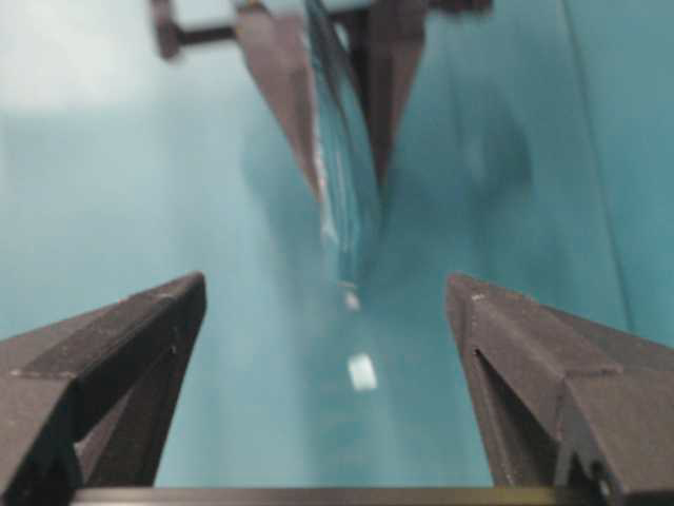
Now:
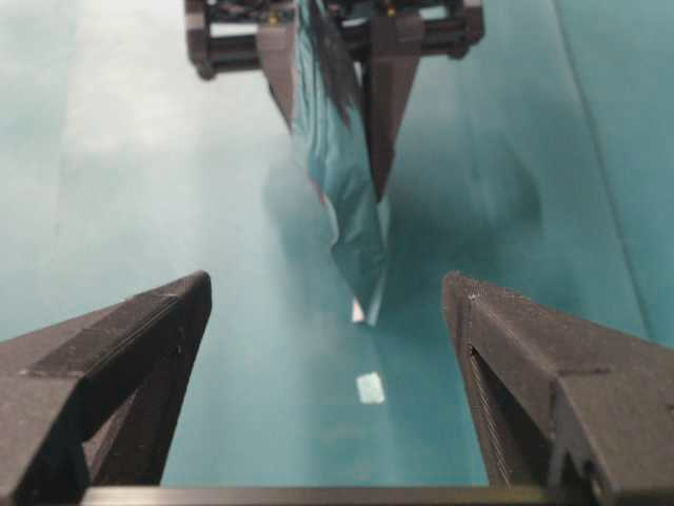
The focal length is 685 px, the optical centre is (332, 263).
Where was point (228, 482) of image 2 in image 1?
[230, 475]
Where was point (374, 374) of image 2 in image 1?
[366, 361]
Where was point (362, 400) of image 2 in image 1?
[355, 387]
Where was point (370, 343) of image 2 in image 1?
[361, 327]
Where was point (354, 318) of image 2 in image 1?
[347, 304]
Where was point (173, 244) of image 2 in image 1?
[146, 225]
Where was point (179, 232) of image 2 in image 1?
[151, 211]
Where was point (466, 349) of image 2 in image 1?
on the gripper
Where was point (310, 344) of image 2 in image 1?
[301, 332]
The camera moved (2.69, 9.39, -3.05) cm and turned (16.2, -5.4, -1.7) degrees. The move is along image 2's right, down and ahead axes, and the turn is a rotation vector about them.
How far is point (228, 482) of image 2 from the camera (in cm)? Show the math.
Same point in image 1: (230, 475)
Lens distortion: small
Corrected for the turn = (230, 475) rotated by (-16.2, 5.4, 1.7) degrees = (276, 708)
Parallax in y = 708 − 482 = 226 px
Pixels from centre = 708 − 263 = 445 px
Depth = (focal length × move down − pixels from centre × move ahead) ÷ parallax = (685 × 9.39 − 445 × (-3.05)) ÷ 226 = (6432.15 − (-1357.25)) ÷ 226 = 7789.4 ÷ 226 = 34.5 cm
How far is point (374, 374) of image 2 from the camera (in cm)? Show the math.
Same point in image 1: (366, 361)
Lens distortion: small
Corrected for the turn = (366, 361) rotated by (-16.2, 5.4, 1.7) degrees = (431, 577)
Parallax in y = 577 − 374 = 203 px
Pixels from centre = 577 − 263 = 314 px
Depth = (focal length × move down − pixels from centre × move ahead) ÷ parallax = (685 × 9.39 − 314 × (-3.05)) ÷ 203 = (6432.15 − (-957.7)) ÷ 203 = 7389.85 ÷ 203 = 36.4 cm
